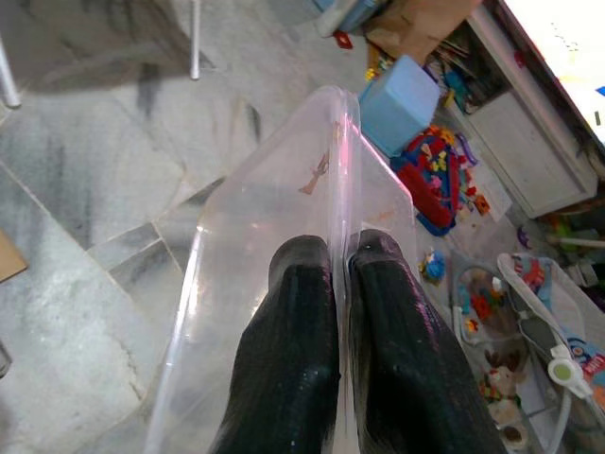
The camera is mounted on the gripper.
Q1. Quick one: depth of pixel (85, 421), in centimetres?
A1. It's about 65.7 centimetres away.

